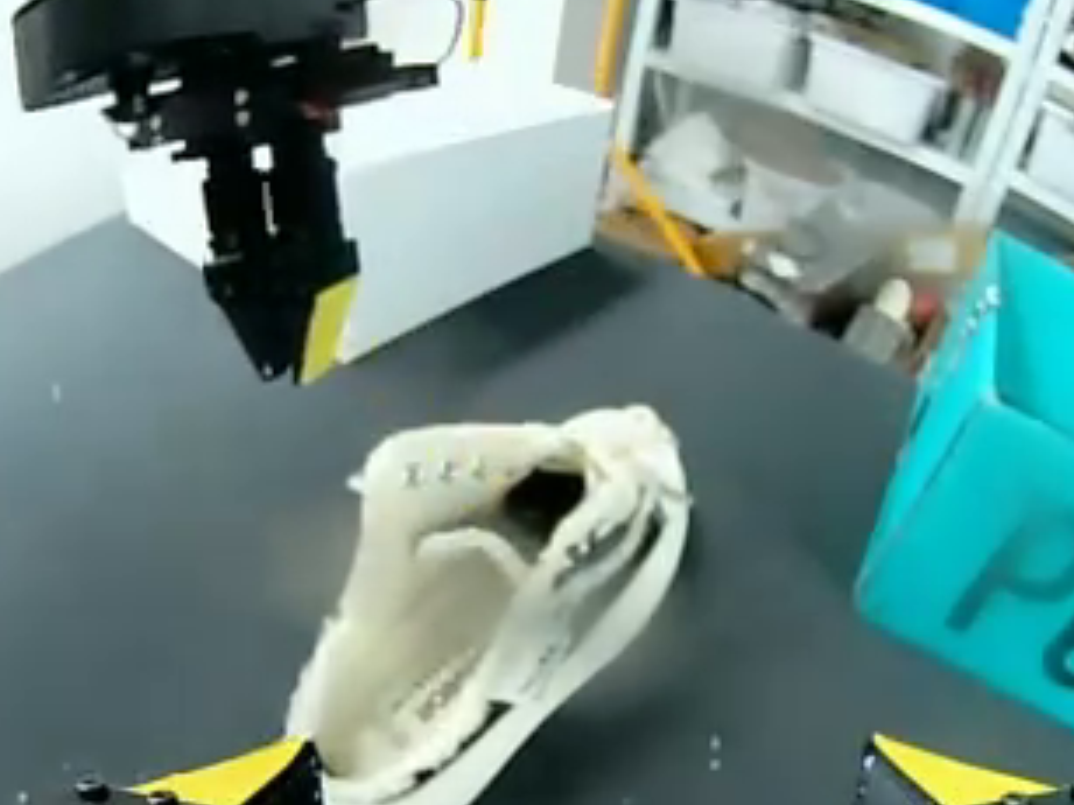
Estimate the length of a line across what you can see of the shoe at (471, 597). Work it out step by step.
True size ≈ 12.0 cm
Edges: (357, 483), (569, 696)
Size in pixels = √((569 − 357)² + (696 − 483)²) = 301 px
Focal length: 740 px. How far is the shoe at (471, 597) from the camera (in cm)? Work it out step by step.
Depth = focal length × true size ÷ size in pixels = 740 × 12.0 ÷ 301 = 29.5 cm
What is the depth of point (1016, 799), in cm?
7.5
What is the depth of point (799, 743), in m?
0.335
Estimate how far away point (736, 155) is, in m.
2.347
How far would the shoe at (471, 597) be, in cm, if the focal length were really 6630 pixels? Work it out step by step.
Depth = focal length × true size ÷ size in pixels = 6630 × 12.0 ÷ 301 = 264.3 cm
